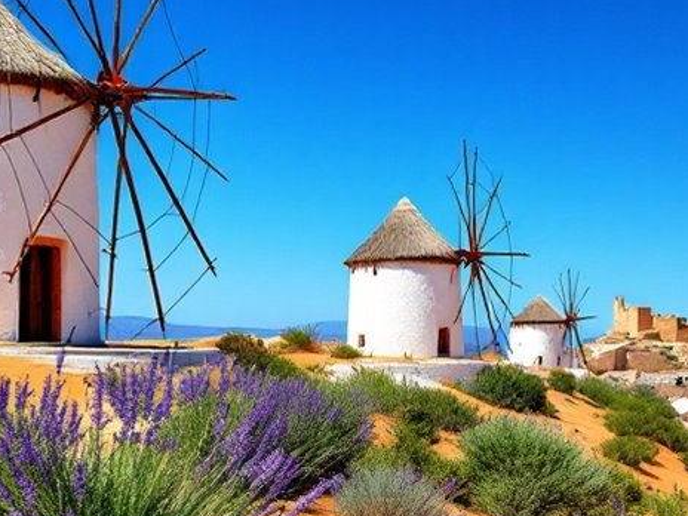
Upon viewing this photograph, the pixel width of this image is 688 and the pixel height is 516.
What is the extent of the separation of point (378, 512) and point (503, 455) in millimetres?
3137

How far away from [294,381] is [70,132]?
631cm

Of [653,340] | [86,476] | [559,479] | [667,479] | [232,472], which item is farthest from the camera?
[653,340]

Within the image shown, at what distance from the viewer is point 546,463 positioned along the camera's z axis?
8138mm

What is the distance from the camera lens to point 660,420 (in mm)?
17920

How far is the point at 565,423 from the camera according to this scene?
16.3 meters

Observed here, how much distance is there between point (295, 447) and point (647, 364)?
42186 millimetres

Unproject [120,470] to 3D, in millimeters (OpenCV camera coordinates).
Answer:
(-926, 884, 3460)

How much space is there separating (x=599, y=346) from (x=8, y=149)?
41.8 m

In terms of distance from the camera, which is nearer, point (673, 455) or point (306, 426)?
point (306, 426)

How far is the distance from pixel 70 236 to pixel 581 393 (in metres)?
15.5

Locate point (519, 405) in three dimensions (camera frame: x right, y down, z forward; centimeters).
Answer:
(351, 294, 1653)

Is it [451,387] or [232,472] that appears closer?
[232,472]

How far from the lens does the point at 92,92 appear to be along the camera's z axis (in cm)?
1046

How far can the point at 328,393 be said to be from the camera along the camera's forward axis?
8012 millimetres

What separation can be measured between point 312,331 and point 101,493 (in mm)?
20698

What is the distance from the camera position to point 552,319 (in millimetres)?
30649

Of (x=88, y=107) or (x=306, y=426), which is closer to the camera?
(x=306, y=426)

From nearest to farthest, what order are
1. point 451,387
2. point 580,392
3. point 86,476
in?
point 86,476 → point 451,387 → point 580,392

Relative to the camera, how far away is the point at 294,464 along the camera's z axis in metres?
5.97

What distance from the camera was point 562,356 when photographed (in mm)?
31523

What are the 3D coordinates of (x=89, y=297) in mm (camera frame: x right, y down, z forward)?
(-3748, 581, 12264)

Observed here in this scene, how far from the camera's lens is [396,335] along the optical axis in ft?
67.2
